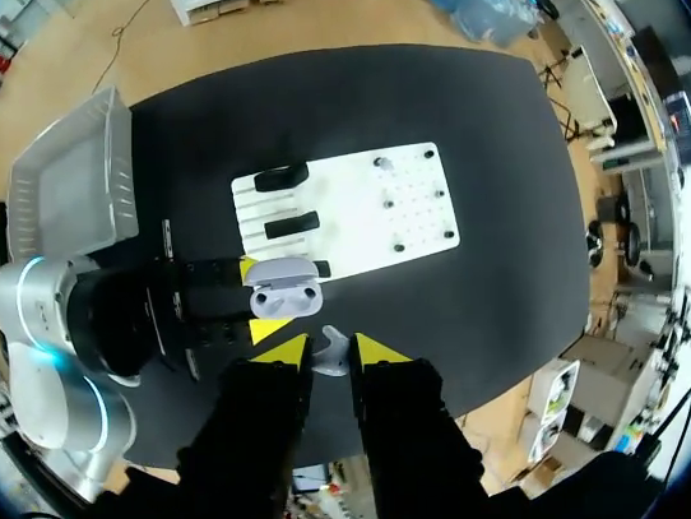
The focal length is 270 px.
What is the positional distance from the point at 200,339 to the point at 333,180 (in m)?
0.250

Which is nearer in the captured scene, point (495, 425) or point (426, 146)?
point (426, 146)

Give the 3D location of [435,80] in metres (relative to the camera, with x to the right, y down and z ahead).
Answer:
(0.151, -0.293, 0.358)

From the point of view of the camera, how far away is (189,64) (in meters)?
0.946

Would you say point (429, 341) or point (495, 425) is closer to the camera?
point (429, 341)

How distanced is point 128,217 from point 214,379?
26.6 cm

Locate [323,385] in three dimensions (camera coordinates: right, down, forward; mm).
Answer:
(-32, 186, 365)

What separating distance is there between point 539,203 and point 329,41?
127.1 cm

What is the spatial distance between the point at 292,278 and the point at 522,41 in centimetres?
241.6

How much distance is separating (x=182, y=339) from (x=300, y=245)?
0.645 feet

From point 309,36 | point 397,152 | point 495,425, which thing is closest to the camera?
point 397,152

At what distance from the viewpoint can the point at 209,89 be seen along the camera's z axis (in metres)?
0.309

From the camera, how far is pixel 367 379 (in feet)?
0.255

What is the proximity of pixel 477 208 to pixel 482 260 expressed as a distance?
0.270 ft

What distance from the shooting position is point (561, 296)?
16.78 inches

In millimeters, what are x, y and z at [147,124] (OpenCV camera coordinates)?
(-311, -205, 296)

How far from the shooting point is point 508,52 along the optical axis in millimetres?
1190

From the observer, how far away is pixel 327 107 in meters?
0.338

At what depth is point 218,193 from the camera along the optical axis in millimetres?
326

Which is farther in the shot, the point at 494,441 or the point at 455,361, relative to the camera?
the point at 494,441

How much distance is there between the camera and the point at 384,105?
1.146 feet

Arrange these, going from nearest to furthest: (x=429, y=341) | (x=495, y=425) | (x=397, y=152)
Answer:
(x=397, y=152) < (x=429, y=341) < (x=495, y=425)

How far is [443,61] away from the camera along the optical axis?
357 mm
